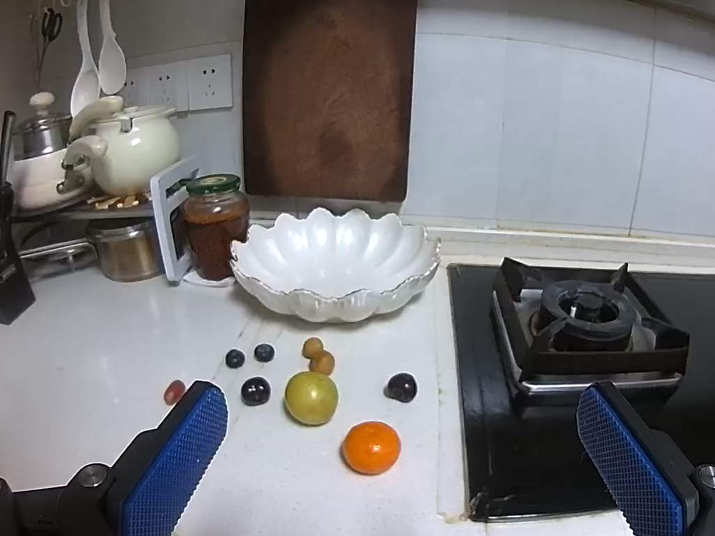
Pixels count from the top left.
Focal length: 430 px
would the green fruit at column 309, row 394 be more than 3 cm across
Yes.
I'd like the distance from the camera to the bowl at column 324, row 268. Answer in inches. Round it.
25 in.
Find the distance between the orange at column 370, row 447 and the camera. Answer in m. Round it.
0.31 m.
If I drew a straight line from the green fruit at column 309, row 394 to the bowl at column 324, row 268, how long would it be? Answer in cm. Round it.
31 cm.
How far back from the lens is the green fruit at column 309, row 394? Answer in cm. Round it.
35 cm.
